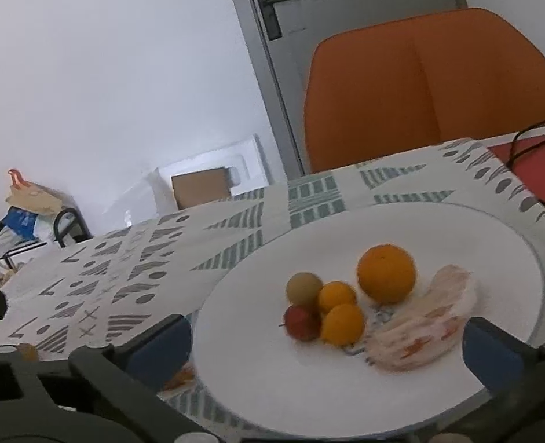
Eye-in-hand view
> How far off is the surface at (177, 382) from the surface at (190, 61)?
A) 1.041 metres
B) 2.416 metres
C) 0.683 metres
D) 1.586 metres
D
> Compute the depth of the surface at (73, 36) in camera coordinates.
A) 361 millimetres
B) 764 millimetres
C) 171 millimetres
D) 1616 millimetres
D
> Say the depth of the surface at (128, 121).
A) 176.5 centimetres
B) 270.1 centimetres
A
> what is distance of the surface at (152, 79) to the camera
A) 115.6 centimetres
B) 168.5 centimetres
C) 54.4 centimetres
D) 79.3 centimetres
B
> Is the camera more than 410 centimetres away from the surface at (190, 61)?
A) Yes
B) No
B
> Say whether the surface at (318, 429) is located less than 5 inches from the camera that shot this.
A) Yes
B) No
B
